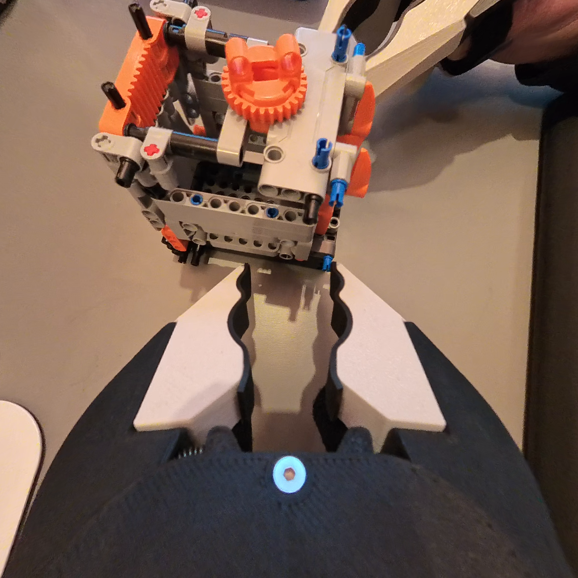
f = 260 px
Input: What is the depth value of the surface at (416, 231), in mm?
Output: 195 mm.
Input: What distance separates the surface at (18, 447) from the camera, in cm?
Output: 14.3 cm.
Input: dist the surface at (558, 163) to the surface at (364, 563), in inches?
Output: 11.5 in.
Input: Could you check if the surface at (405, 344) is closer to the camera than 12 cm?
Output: Yes.
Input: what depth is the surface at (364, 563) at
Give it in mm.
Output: 39 mm.
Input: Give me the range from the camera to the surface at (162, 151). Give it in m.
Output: 0.089 m.
